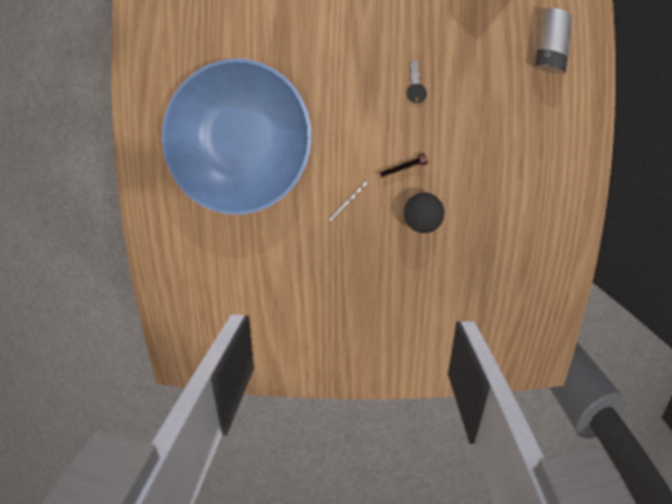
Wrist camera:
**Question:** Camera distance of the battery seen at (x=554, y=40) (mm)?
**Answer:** 296 mm

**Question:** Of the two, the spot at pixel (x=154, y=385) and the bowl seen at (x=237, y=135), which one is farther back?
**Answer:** the spot at pixel (x=154, y=385)

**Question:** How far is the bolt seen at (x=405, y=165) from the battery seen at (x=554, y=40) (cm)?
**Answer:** 19.5 cm

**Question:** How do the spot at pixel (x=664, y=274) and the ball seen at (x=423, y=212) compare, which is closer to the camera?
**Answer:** the ball seen at (x=423, y=212)

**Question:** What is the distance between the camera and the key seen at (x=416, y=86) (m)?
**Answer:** 0.346 m

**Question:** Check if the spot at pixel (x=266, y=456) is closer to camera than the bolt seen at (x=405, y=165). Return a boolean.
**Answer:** false

